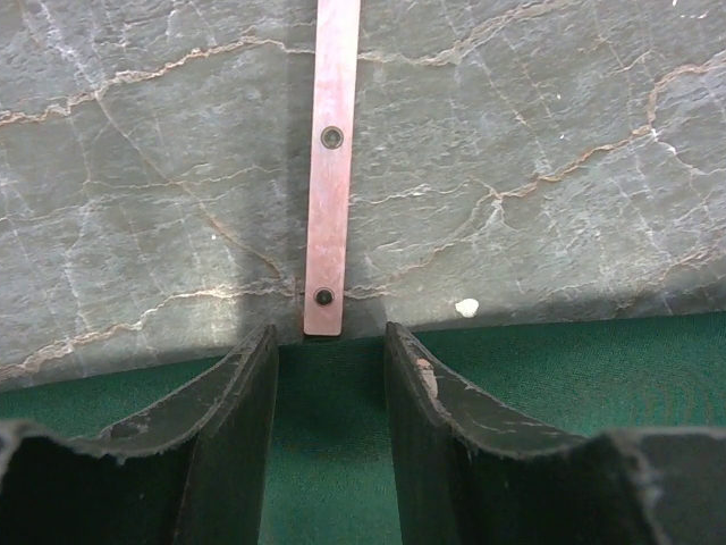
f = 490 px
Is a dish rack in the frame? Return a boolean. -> False
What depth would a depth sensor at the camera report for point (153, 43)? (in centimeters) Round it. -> 14
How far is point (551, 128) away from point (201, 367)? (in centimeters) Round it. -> 13
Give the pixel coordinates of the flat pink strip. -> (332, 170)
